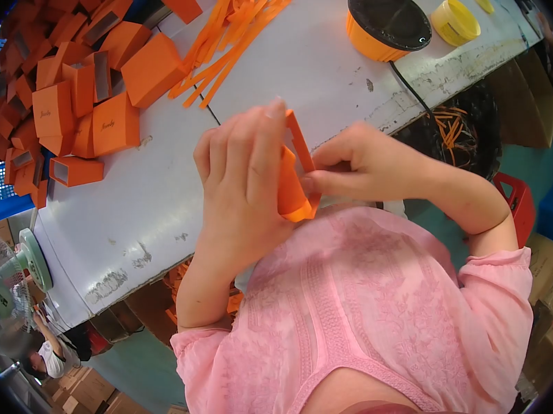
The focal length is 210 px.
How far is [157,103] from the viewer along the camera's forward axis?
0.268m

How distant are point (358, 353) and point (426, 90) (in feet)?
1.179

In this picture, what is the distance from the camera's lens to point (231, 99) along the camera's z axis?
0.865 ft

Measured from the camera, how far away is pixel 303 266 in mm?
254

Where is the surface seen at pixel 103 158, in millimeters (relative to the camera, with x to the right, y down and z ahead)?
(-330, -90, 296)

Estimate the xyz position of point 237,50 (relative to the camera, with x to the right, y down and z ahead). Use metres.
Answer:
(-0.056, -0.227, 0.243)

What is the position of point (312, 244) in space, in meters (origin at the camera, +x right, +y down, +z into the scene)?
(0.051, 0.052, 0.293)

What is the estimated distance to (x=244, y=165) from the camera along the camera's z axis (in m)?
0.140

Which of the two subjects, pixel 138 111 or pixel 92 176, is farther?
pixel 92 176

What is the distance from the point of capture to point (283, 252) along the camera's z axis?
31.0cm

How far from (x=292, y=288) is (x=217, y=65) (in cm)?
31.5

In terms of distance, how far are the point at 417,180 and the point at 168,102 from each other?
33.7 cm

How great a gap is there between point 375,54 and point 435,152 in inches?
17.52

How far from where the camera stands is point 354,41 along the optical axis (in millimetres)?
215

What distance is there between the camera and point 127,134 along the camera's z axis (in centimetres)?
25.1

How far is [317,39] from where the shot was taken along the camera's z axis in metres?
0.231

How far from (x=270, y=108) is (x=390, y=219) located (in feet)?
0.839

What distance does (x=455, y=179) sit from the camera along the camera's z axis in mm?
155

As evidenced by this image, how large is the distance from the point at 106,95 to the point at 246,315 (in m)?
0.429
